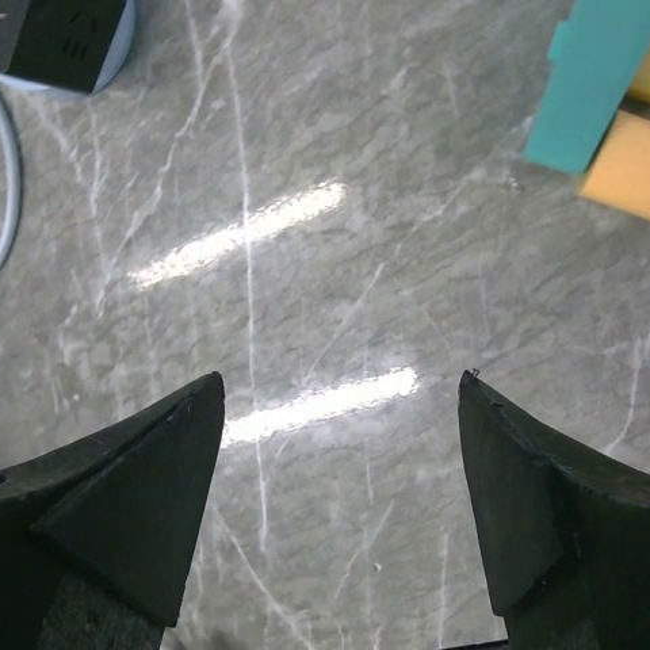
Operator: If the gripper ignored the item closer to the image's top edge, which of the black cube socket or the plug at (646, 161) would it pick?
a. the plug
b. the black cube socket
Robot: a
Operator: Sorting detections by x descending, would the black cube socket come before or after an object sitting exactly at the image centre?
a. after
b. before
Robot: a
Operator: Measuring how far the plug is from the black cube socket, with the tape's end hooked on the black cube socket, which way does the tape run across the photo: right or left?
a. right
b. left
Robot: a
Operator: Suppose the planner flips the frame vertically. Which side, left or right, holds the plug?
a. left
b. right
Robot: b
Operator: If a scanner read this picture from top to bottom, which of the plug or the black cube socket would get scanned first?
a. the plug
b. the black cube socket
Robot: b
